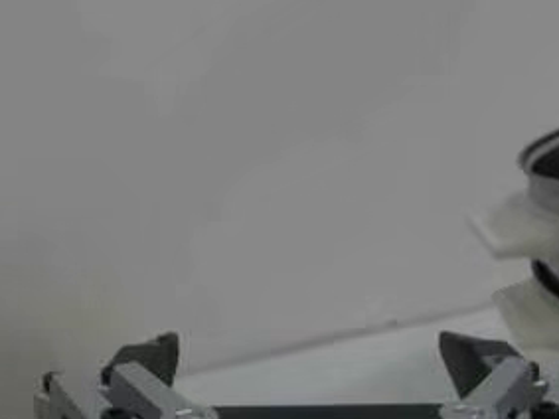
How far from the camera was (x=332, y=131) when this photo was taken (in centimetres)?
70.6

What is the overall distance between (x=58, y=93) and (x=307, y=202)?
0.979ft

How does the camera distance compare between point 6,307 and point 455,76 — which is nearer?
point 455,76

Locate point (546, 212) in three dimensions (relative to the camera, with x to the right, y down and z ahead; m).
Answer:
(0.151, 0.001, 0.367)

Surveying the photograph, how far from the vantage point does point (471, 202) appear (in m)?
0.718

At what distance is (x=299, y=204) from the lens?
724 mm

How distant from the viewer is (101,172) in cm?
72.3

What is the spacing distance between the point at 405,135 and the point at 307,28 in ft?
0.513

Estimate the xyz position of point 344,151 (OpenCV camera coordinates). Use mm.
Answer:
(71, -64, 710)

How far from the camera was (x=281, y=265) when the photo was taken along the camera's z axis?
73.8cm

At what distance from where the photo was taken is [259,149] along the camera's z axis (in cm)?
71.2

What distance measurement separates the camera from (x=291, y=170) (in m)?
0.716

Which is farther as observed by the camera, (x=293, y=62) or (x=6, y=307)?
(x=6, y=307)

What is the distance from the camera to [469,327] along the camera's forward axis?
702 mm

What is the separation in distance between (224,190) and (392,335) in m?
0.245

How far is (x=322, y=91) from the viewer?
0.698m

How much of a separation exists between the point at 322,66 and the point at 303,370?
325mm

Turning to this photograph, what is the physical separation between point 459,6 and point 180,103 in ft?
1.028

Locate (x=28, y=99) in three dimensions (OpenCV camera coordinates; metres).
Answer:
(-0.276, -0.121, 0.708)

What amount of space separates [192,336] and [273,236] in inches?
6.03
